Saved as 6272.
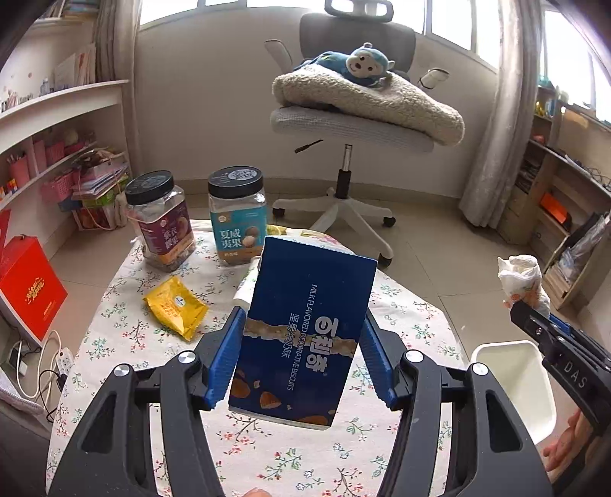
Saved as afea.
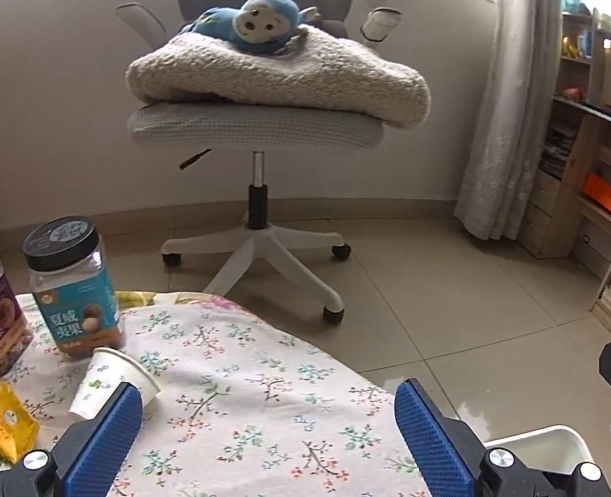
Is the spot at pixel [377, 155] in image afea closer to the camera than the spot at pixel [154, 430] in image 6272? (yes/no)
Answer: No.
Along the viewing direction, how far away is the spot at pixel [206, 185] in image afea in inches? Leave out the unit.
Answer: 49.3
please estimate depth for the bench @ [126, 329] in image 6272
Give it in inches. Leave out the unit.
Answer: 11.4
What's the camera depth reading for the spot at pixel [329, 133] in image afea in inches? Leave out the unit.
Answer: 23.5
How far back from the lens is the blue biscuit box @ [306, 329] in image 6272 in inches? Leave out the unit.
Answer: 4.0
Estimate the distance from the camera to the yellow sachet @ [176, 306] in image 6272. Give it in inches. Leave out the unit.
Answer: 13.0
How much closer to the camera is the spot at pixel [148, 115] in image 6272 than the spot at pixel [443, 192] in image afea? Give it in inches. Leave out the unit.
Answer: 24.1
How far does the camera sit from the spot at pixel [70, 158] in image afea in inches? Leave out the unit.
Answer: 40.5
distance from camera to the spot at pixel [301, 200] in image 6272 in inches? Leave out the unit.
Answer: 39.6
